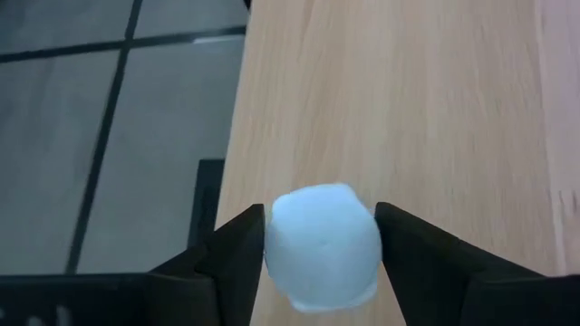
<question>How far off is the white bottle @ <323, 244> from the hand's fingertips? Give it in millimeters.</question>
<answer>20</answer>
